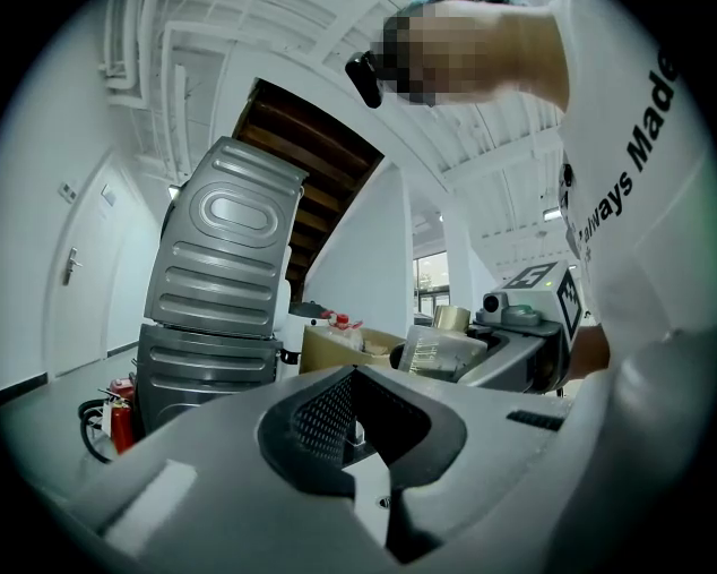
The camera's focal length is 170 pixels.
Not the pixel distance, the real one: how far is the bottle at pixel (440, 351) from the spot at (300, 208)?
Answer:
187.7 cm.
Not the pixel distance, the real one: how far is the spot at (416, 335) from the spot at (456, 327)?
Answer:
3.4 cm.
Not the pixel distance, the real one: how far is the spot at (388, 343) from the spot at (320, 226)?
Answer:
139.7 cm.
